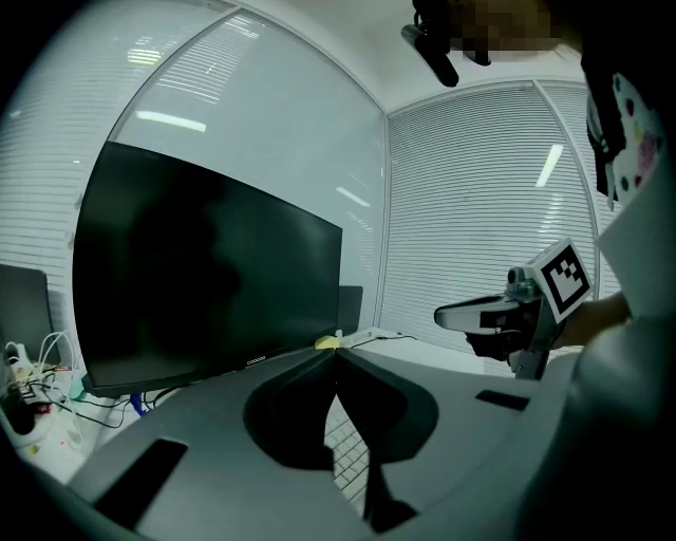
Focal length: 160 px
By my estimate, the spot at pixel x=379, y=145 is 95.8 cm from the camera.
The distance of the spot at pixel x=457, y=279 from the spot at pixel x=369, y=349 is about 53.6 cm.
The distance from the camera to the spot at pixel x=416, y=256 is 83.1 cm.
The spot at pixel x=449, y=162 is at a depth of 68.5 cm.
